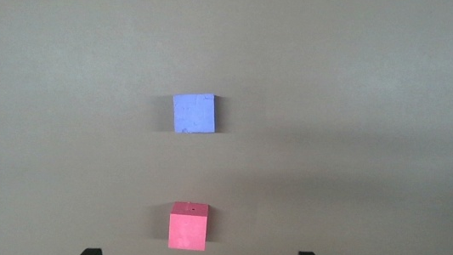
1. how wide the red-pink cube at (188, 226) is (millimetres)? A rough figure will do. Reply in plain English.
Approximately 60 mm.
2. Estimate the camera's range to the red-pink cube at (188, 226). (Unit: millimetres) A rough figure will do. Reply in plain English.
That's 532 mm.
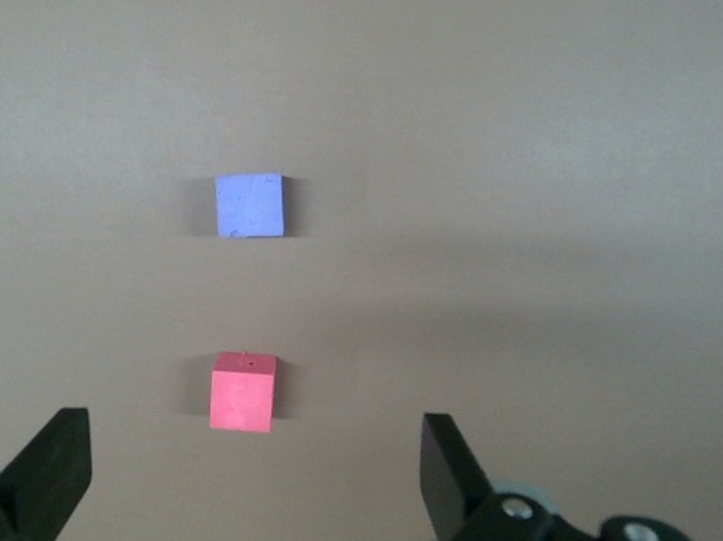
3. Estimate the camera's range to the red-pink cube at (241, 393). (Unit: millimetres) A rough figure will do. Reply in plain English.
That's 550 mm.
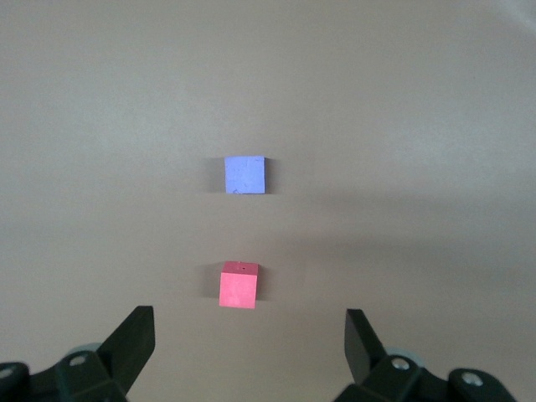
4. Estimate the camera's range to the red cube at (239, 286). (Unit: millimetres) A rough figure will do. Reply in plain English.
That's 539 mm.
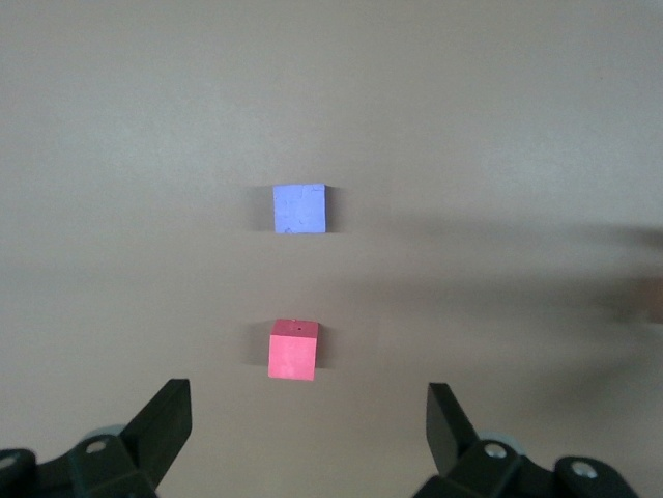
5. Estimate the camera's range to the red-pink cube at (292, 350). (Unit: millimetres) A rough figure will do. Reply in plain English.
That's 519 mm.
